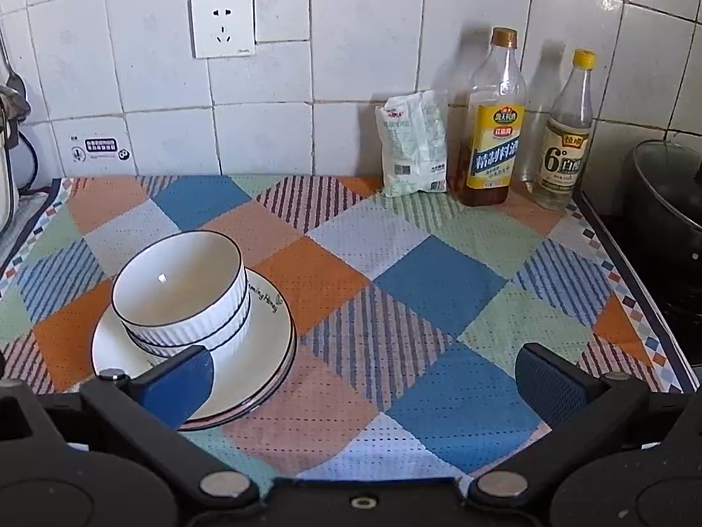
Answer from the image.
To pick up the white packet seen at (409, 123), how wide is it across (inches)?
Close to 3.6 inches.

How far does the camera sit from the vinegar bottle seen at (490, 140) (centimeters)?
It's 61.7 centimeters away.

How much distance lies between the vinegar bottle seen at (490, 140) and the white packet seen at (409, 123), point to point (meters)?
They're about 0.115 meters apart.

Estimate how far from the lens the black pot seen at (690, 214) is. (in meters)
The camera is 0.521 meters from the black pot seen at (690, 214).

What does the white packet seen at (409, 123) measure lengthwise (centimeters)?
Roughly 13.9 centimeters.

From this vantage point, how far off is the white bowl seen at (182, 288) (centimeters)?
The depth is 37.7 centimeters.

